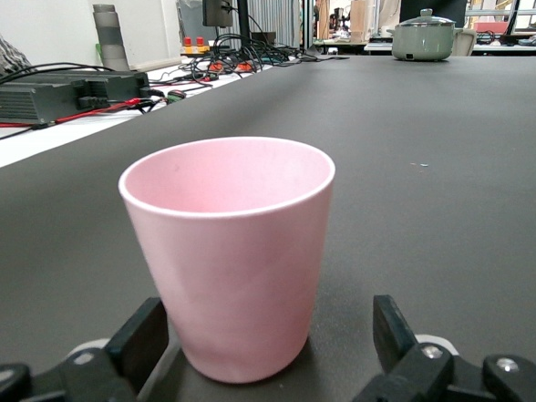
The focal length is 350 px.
Compute the left/right, up/down and forward/back components of the move to the pink cup, in the hand frame.
[a] left by 4 mm, down by 48 mm, back by 59 mm
[b] left by 4 mm, up by 48 mm, back by 59 mm
-> [b]
